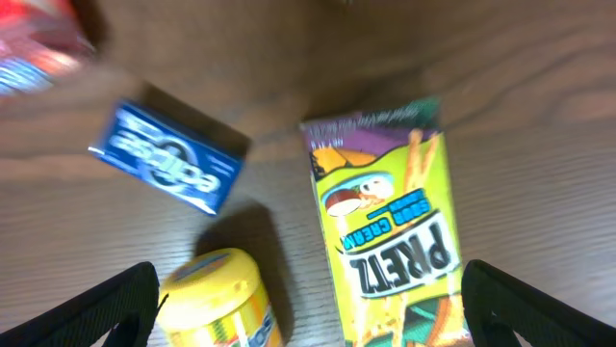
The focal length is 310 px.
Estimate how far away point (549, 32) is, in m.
0.195
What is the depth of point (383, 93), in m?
0.198
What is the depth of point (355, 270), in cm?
17.8
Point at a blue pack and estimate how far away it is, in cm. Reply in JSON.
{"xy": [148, 146], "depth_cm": 17.7}
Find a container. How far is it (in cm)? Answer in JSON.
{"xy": [215, 313], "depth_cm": 15.8}
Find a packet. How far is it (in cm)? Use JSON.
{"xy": [377, 149], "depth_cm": 17.0}
